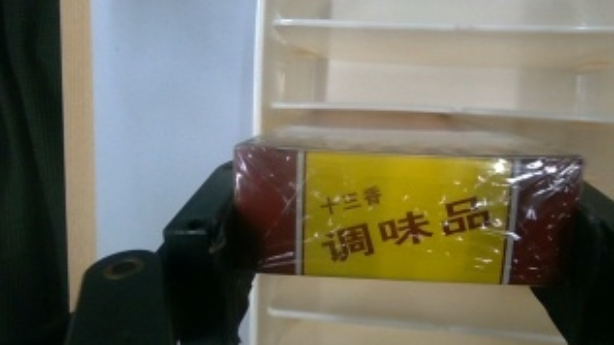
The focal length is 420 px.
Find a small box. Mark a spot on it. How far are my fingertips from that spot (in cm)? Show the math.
Where the fingertips would meet: at (379, 190), depth ≈ 11.2 cm
Small box: at (394, 204), depth ≈ 6.5 cm
Forward = object depth − fingertip depth = 6.5 − 11.2 = -4.7 cm
Right of the fingertips ≈ -0.1 cm
Down from the fingertips ≈ -0.1 cm
Distance = √(forward² + right² + down²) = √((-4.7)² + (-0.1)² + (-0.1)²) = 4.7 cm
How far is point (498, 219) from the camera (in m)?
0.07
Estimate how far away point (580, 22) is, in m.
0.19
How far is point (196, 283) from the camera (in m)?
0.06
